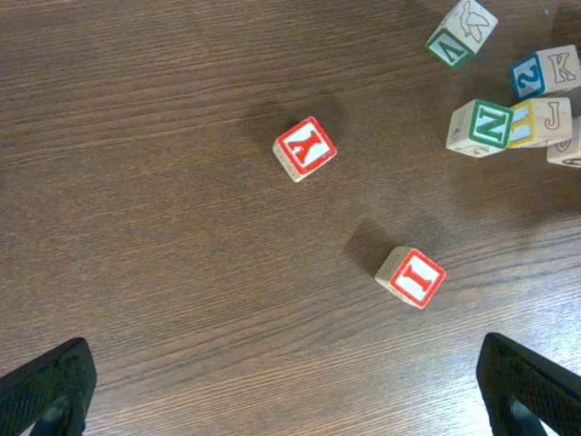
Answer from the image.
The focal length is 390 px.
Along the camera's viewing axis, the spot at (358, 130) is 0.291 meters out.
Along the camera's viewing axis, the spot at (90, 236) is 0.266 meters out.
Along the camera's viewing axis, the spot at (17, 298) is 0.259 meters out.
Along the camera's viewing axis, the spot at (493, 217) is 0.300 meters out.
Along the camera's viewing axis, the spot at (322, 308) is 0.282 meters out.
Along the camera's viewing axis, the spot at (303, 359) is 0.279 meters out.
